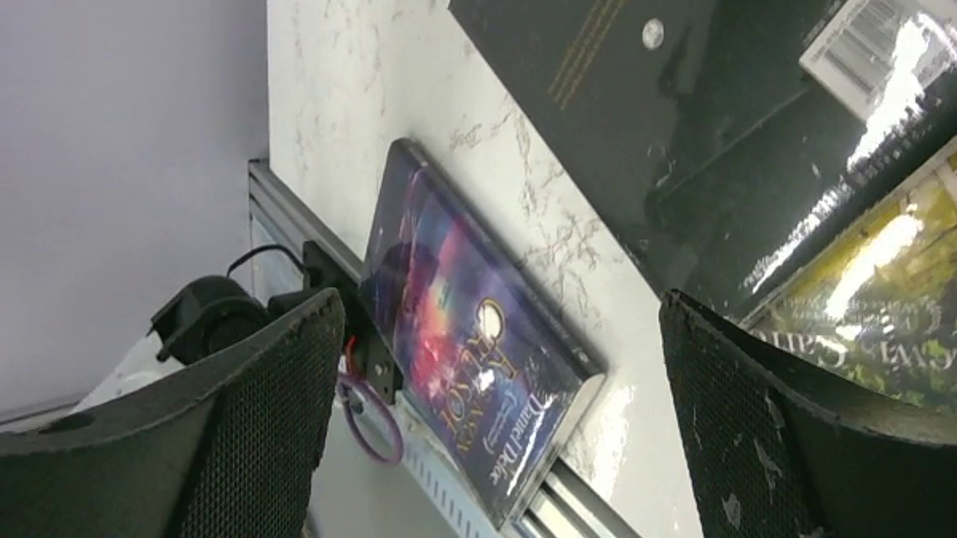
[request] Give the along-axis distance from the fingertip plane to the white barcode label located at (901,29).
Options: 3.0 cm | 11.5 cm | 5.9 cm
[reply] 5.9 cm
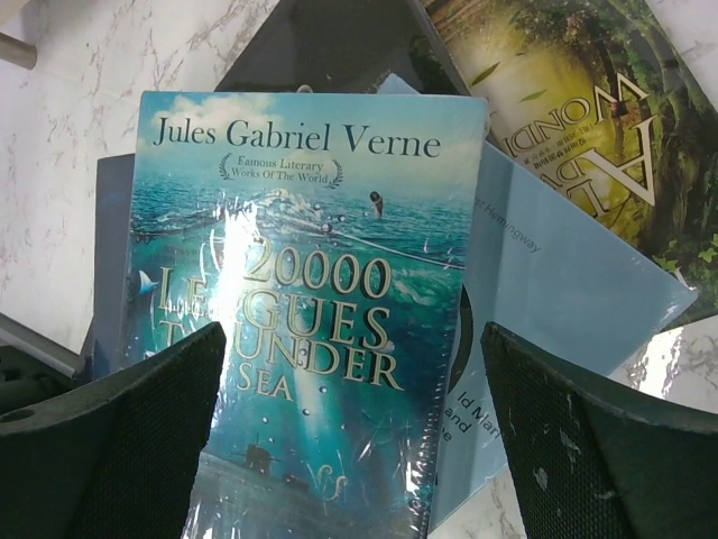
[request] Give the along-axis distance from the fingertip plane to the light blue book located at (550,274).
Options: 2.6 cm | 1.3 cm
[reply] 2.6 cm
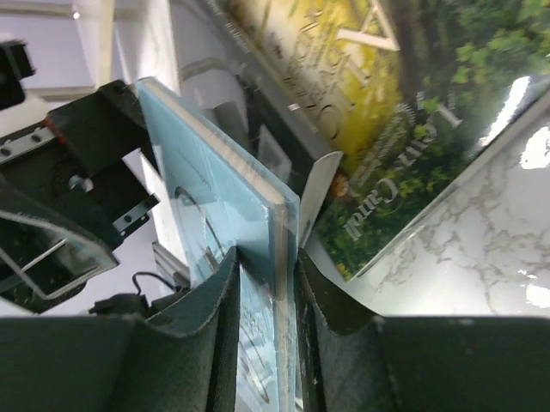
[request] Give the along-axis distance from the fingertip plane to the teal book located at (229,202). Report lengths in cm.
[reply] 1.1 cm
